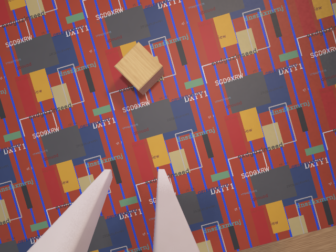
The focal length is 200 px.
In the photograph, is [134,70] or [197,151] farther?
[197,151]

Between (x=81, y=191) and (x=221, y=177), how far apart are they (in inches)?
9.07

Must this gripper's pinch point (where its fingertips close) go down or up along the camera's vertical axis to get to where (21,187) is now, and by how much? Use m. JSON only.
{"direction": "down", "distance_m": 0.069}

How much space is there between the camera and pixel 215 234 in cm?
32.1

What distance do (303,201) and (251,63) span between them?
236 millimetres

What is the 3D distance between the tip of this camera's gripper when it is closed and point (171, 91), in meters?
0.20

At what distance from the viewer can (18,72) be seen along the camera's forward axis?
1.059 ft

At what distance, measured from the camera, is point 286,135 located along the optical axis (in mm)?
315

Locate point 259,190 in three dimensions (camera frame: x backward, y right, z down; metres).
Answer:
(-0.317, 0.147, 0.104)

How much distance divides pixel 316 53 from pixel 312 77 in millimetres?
37

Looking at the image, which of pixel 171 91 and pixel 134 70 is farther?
pixel 171 91

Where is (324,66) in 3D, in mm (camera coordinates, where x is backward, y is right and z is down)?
(-311, 247, -94)

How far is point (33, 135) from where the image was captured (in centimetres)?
32.4

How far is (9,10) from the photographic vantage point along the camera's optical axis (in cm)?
32.1

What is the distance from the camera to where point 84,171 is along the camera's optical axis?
0.32m

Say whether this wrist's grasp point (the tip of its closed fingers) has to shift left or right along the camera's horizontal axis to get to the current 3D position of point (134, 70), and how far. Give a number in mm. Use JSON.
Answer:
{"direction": "left", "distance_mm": 24}

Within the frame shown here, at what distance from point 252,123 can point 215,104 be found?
67 millimetres

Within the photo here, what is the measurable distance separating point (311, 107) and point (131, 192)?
0.32m

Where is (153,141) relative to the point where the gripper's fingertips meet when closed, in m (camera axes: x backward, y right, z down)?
(-0.184, -0.001, -0.008)

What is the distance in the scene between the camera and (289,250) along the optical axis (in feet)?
3.59

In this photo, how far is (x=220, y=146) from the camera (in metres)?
0.32

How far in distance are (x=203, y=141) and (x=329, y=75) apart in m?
0.22

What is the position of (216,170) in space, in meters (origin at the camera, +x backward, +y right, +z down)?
(-0.318, 0.078, 0.071)

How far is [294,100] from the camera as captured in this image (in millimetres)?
313
